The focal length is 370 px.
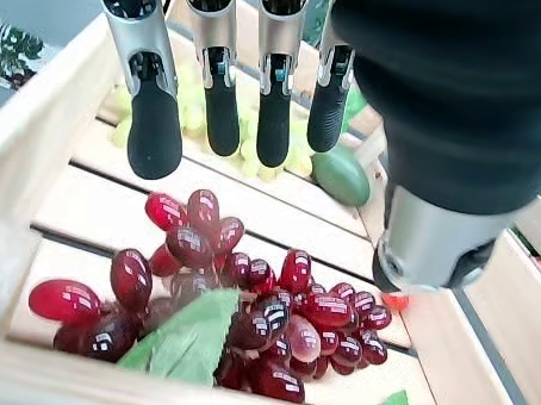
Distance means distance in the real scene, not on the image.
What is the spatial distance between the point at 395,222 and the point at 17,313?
0.182m

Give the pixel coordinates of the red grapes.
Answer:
[236,305]

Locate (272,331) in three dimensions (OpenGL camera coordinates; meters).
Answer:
(0.001, -0.073, -0.210)

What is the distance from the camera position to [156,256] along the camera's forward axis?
0.218m

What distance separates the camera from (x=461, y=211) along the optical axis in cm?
7.1

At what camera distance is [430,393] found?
309 mm

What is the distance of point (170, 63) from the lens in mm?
120

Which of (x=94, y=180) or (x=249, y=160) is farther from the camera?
(x=249, y=160)

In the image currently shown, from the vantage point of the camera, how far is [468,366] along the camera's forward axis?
292mm

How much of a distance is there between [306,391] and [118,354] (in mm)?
135

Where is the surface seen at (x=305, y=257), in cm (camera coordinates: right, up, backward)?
(2.7, -4.2, -28.3)

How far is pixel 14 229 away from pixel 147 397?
0.215 ft

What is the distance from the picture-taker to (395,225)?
8.3 centimetres

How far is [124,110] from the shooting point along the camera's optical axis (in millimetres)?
342

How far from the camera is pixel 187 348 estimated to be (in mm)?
147

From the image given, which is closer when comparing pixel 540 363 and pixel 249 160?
pixel 540 363

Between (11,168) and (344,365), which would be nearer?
(11,168)

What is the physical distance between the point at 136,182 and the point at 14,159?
143mm
